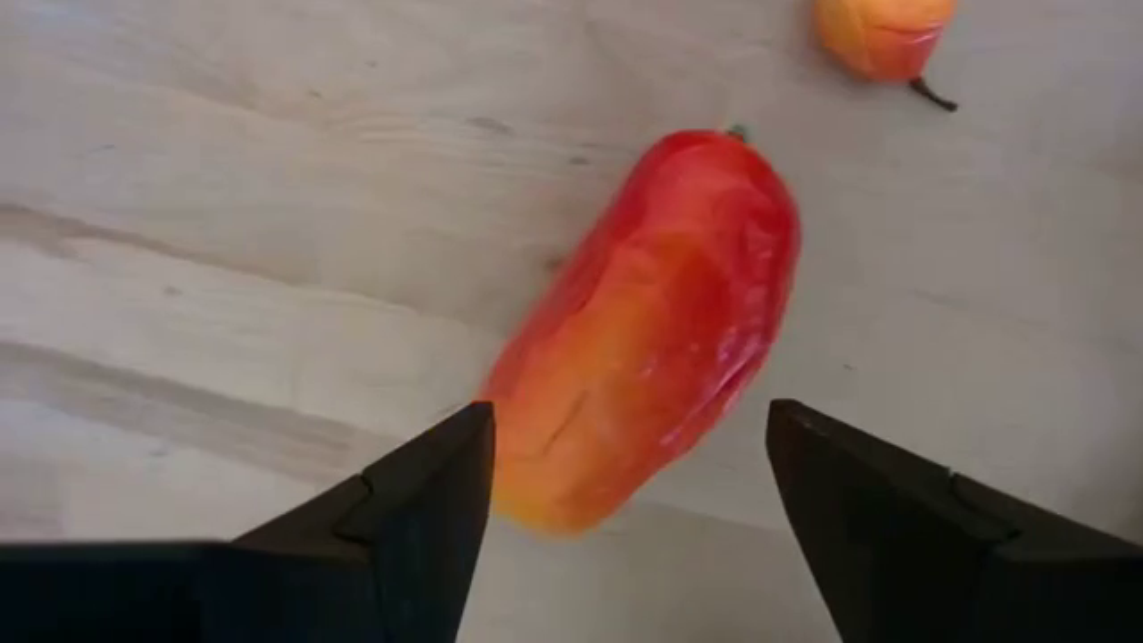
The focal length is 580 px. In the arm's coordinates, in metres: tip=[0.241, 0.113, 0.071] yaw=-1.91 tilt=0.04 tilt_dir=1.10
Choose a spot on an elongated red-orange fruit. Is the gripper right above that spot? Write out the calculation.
Elongated red-orange fruit: at (647, 329)
Going straight down, the gripper lands at: (622, 355)
Offset right in the image ~ 0.006 m
Offset up in the image ~ 0.006 m
Image right, in the arm's axes = (cos(yaw), sin(yaw)) = (cos(-1.91), sin(-1.91)) = (-0.333, -0.943)
Image up, in the arm's axes = (-sin(yaw), cos(yaw)) = (0.943, -0.333)
Move = offset right * image right + offset up * image up = 0.006 * (-0.333, -0.943) + 0.006 * (0.943, -0.333) = (0.004, -0.008) m
New position = tip + move = (0.241, 0.113) + (0.004, -0.008) = (0.245, 0.105) m
Length of the move = sqrt(0.004**2 + (-0.008)**2) = 0.009 m
Lined up (within 0.02 m)? 0.009 < 0.02, so yes
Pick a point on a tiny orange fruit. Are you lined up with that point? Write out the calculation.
Tiny orange fruit: at (883, 36)
Going straight down, the gripper lands at: (622, 355)
Offset right in the image ~ 0.065 m
Offset up in the image ~ 0.074 m
Image right, in the arm's axes = (cos(yaw), sin(yaw)) = (cos(-1.91), sin(-1.91)) = (-0.333, -0.943)
Image up, in the arm's axes = (-sin(yaw), cos(yaw)) = (0.943, -0.333)
Move = offset right * image right + offset up * image up = 0.065 * (-0.333, -0.943) + 0.074 * (0.943, -0.333) = (0.048, -0.086) m
New position = tip + move = (0.241, 0.113) + (0.048, -0.086) = (0.289, 0.027) m
Length of the move = sqrt(0.048**2 + (-0.086)**2) = 0.098 m
Lined up (within 0.02 m)? 0.098 >= 0.02, so no
